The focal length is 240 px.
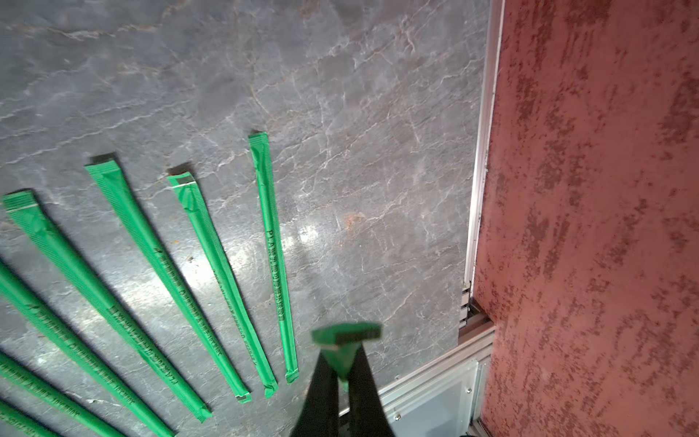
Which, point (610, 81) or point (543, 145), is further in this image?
point (543, 145)

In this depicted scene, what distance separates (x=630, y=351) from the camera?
237 mm

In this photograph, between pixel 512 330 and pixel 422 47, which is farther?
pixel 512 330

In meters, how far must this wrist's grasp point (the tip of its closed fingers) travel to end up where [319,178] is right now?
0.131

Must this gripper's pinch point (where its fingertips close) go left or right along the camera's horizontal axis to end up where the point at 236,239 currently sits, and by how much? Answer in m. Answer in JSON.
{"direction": "left", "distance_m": 0.086}

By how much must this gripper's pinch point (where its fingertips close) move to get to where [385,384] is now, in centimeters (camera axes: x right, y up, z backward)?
(5.7, -17.5, -25.3)

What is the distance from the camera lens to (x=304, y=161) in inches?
7.47

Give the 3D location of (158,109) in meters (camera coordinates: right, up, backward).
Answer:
(-0.111, 0.058, -0.146)

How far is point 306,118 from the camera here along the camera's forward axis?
17.8 cm

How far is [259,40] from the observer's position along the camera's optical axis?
5.96 inches

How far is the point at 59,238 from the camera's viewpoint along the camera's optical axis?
0.489 ft

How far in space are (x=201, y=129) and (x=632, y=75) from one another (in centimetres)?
31.4

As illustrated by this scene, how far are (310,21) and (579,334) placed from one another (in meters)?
0.395

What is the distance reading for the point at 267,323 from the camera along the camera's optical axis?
0.768 feet

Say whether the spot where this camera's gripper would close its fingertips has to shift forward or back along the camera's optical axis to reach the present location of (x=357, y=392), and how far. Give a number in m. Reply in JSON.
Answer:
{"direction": "back", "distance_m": 0.026}

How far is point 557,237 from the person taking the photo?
0.270 m

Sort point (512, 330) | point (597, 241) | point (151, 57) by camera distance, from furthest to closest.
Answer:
point (512, 330), point (597, 241), point (151, 57)

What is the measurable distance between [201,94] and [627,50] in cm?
30.5

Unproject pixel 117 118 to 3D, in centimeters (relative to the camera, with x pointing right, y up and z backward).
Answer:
(-13.1, 5.1, -14.1)

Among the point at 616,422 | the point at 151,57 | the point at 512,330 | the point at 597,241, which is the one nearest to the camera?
the point at 151,57

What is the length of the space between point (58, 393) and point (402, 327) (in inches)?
12.47

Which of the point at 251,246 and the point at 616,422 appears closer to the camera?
the point at 251,246

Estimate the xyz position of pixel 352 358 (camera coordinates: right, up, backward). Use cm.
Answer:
(0.3, -4.8, -8.7)

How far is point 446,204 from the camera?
262 mm

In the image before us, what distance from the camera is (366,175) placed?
0.214 metres

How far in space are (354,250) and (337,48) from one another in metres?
0.156

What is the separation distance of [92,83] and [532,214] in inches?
15.57
